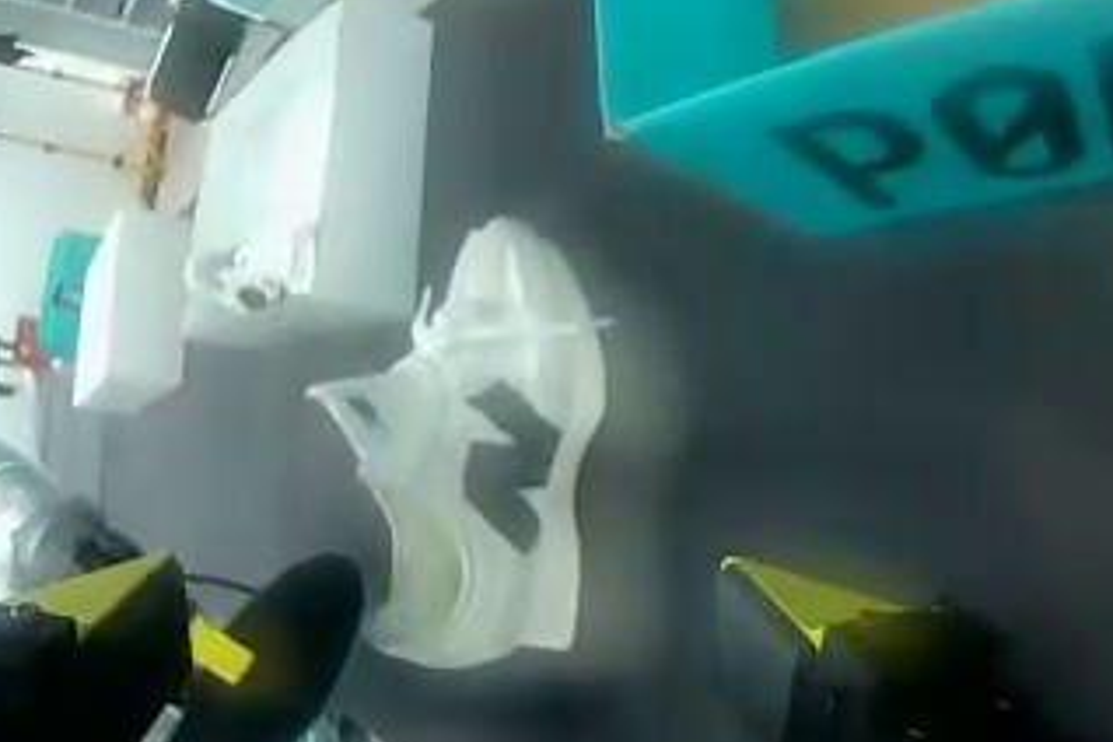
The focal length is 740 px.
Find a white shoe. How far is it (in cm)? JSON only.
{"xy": [470, 435], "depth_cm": 41.7}
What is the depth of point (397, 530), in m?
0.446
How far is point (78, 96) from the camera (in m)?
4.297
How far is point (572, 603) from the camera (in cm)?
43.1
